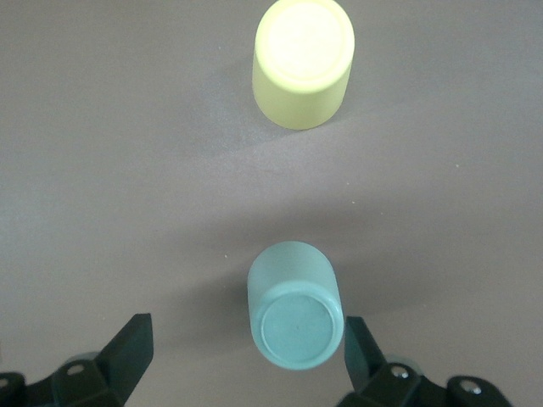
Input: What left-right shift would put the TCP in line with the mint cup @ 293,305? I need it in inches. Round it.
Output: 1 inch right
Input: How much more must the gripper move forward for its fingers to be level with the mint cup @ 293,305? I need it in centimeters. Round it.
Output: approx. 3 centimeters
